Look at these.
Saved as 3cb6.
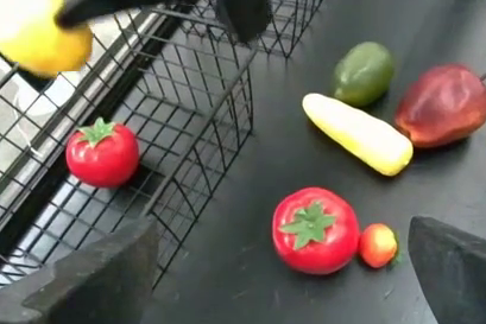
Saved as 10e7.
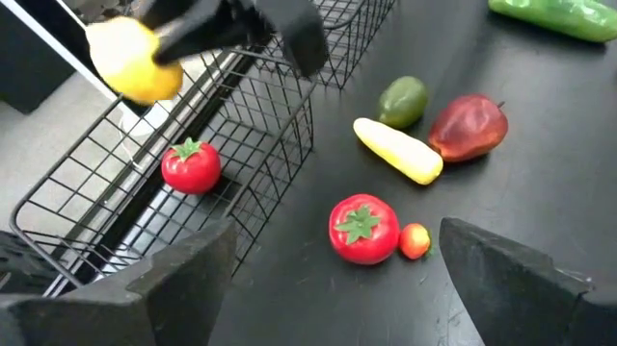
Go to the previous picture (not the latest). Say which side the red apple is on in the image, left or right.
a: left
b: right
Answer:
b
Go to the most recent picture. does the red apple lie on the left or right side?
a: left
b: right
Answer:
b
